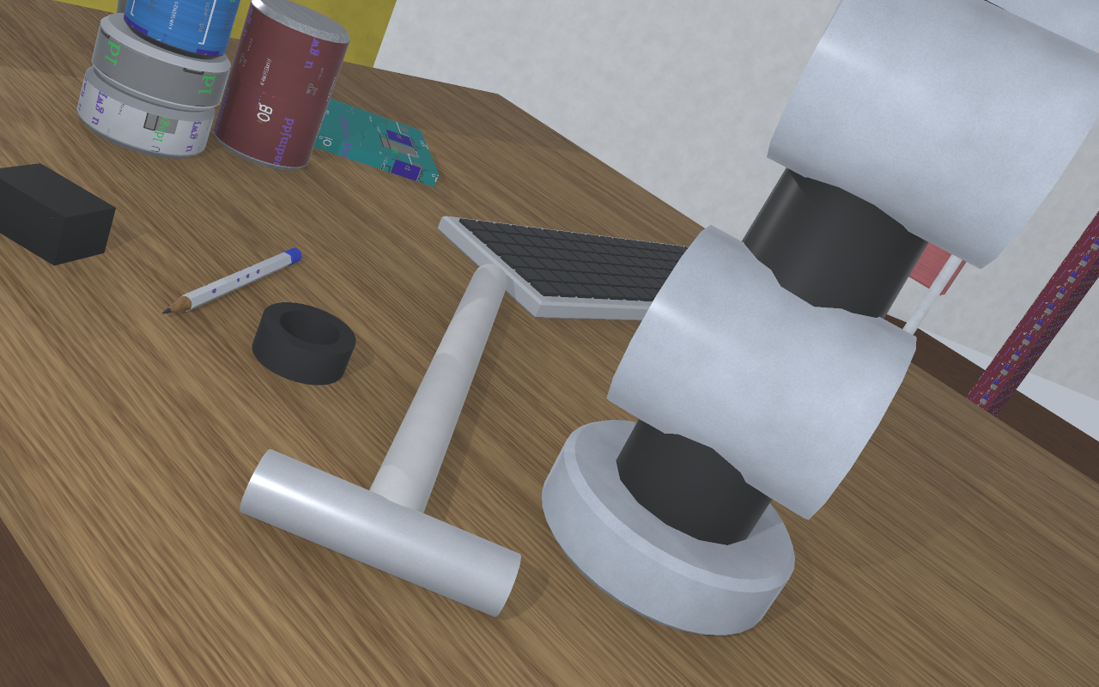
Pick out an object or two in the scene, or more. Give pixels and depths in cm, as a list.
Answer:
- keyboard (568, 268): 75.4 cm

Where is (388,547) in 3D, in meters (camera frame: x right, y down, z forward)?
(-0.063, 0.079, 0.369)

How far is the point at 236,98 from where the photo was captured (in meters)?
0.693

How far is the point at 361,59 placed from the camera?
4.844 feet

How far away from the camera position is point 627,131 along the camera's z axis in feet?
13.576

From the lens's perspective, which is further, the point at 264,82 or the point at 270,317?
the point at 264,82

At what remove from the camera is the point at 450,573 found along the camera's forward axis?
0.372 meters

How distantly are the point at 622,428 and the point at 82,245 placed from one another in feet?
0.967

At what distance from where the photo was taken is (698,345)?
402 millimetres

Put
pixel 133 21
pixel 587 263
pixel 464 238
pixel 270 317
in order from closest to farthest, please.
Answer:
pixel 270 317, pixel 133 21, pixel 464 238, pixel 587 263

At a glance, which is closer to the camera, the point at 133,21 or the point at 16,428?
the point at 16,428

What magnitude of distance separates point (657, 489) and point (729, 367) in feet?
0.241

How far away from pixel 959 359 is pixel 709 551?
14.671ft

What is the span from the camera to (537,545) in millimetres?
443

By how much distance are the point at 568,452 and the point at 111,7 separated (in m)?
0.997

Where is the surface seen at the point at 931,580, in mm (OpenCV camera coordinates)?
(236, 146, 586)

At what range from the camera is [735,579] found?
42.3 centimetres

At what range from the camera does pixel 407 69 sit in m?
3.936
